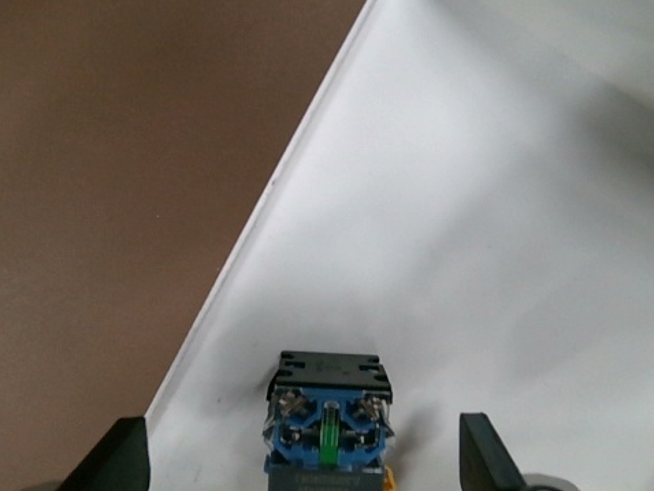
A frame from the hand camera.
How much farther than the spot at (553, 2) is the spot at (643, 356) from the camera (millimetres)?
Around 45mm.

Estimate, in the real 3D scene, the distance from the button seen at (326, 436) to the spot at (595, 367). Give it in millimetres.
Around 97mm.

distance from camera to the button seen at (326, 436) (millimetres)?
Around 148mm.

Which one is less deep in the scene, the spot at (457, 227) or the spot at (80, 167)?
The spot at (457, 227).

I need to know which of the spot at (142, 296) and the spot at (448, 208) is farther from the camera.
The spot at (142, 296).

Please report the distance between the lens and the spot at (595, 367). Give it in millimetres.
Around 179mm.

